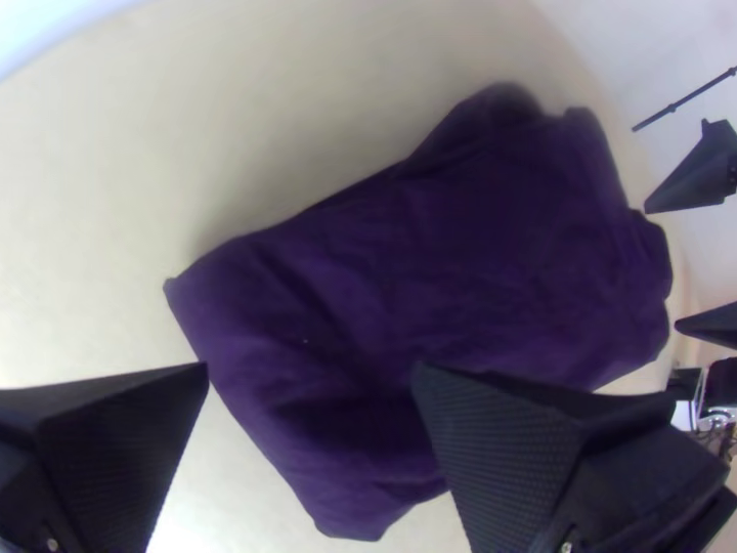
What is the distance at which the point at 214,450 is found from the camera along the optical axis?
153mm

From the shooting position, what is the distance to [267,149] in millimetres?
198

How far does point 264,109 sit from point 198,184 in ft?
0.23

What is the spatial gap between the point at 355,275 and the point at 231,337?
0.06 m

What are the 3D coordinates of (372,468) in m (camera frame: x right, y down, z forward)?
(0.004, 0.079, 0.131)

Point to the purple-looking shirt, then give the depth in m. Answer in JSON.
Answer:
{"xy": [416, 278], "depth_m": 0.153}

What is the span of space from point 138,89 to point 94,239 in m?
0.11

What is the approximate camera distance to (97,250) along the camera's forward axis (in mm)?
150

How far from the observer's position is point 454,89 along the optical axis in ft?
0.89

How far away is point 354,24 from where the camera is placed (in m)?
0.25

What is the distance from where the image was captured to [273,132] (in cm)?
20.2

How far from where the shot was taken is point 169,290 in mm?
136

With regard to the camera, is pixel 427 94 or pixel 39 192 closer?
pixel 39 192

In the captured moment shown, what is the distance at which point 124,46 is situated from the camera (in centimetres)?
17.5

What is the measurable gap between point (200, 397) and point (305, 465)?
0.06 meters

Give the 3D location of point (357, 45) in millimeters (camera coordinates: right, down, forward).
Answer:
(-1, -189, 245)

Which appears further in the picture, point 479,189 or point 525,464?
point 479,189

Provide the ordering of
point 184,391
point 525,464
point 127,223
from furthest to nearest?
point 127,223 → point 184,391 → point 525,464
